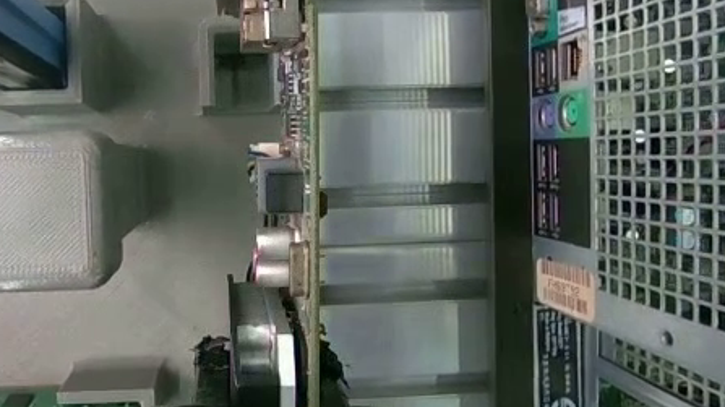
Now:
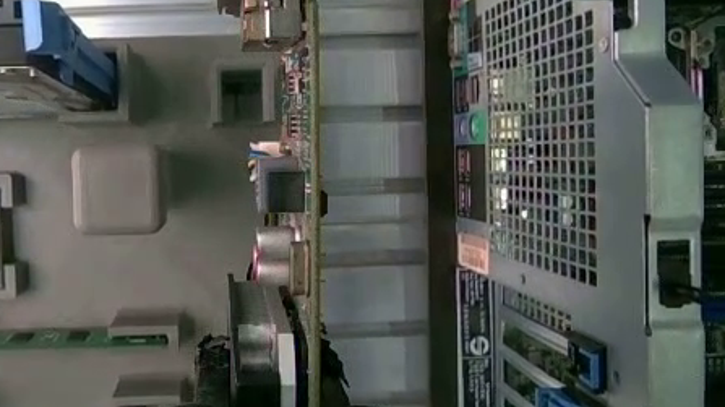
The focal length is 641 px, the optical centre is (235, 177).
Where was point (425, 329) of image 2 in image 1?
[489, 385]
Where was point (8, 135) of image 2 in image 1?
out of view
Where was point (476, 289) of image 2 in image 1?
[559, 334]
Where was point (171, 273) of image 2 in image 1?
[146, 312]
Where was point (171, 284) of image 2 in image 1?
[146, 327]
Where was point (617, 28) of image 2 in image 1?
out of view
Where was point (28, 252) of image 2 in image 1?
out of view
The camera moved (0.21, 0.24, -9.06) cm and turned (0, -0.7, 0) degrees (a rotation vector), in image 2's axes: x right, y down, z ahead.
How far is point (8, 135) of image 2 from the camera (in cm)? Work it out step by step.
Match in image 1: out of view, so can't triangulate
Estimated depth ~ 34.3 cm
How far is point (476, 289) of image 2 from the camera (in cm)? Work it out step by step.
Match in image 1: (559, 334)
Lens distortion: small
Without the rotation = (559, 334) rotated by (0, 0.7, 0) degrees = (569, 335)
Disparity in x = 569 - 476 = 93 px
Pixels from centre = 569 - 235 = 334 px
Depth = (focal length * move right - pixels from centre * move ahead) / disparity = (641 * 0.21 - 334 * (-9.06)) / 93 = (134.61 - (-3026.04)) / 93 = 3160.65 / 93 = 34.0 cm
